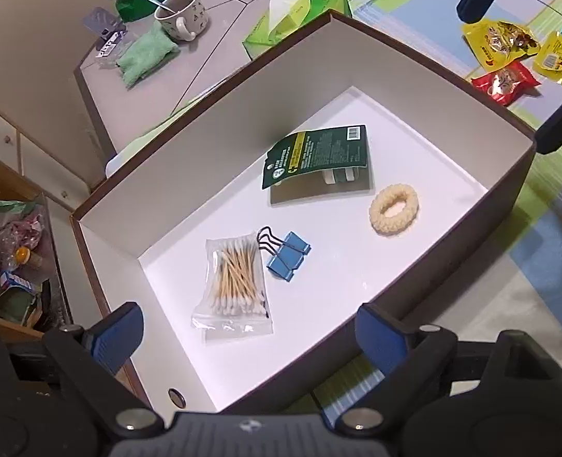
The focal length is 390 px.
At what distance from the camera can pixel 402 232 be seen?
1.178 ft

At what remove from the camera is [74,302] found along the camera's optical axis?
90.7 cm

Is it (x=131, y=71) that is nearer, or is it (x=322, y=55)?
(x=322, y=55)

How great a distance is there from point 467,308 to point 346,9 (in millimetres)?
417

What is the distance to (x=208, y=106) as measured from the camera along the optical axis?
358 mm

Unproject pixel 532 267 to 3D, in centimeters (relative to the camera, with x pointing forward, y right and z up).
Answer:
(30.0, 23.3, -3.8)

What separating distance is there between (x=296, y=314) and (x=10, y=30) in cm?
129.9

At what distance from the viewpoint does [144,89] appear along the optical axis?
1.997 feet

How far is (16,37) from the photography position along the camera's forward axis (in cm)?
95.5

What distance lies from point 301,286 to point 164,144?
0.629 ft

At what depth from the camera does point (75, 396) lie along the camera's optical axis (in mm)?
68

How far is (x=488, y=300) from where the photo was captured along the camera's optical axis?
0.304m

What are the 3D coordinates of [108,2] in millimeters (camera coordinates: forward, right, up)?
(1055, -578, 772)

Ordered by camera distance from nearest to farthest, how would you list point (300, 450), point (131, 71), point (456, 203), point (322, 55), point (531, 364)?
point (300, 450) < point (531, 364) < point (456, 203) < point (322, 55) < point (131, 71)

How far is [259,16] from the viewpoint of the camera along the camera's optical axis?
0.593 meters

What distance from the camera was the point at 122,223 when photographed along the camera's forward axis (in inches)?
15.43

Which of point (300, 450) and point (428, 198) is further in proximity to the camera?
point (428, 198)

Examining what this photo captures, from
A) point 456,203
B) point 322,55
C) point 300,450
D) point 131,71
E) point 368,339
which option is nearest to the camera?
point 300,450

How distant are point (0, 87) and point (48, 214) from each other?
528mm

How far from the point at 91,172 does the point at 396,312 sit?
154.4cm

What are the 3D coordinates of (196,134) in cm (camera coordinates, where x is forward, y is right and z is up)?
(37.2, -8.4, 9.4)

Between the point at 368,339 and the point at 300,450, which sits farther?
the point at 368,339

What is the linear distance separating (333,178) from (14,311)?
896 mm
